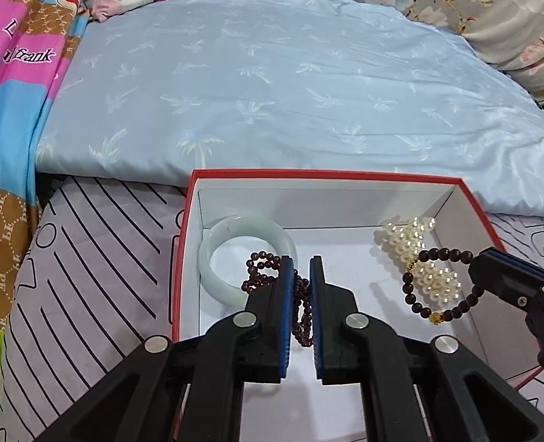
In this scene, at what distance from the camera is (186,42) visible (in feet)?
1.263

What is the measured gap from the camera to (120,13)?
1.590 ft

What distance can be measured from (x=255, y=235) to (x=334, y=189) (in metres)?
0.072

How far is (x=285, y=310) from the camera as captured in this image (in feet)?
0.295

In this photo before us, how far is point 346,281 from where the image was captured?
22.0 cm

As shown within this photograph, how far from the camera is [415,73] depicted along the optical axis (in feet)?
1.476

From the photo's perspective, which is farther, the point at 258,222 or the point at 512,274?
the point at 258,222

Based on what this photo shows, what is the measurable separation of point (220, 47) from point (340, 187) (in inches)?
12.77

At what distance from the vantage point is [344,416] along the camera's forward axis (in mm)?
156

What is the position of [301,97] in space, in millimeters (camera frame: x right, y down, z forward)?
(34, -144, 317)

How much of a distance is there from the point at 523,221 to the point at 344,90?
31.1 centimetres

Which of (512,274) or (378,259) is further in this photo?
(378,259)

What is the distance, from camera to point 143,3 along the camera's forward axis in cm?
52.4

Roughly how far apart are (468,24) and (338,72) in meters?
0.823

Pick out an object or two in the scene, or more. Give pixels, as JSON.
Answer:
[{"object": "garnet strand", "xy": [301, 306]}, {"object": "bangle", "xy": [226, 231]}, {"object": "pearls", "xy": [423, 255]}, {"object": "box", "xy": [463, 244]}]

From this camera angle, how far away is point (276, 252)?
0.224 metres

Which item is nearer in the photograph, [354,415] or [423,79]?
[354,415]

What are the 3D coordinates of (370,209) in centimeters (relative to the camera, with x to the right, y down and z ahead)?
(8.4, -0.9, 23.5)
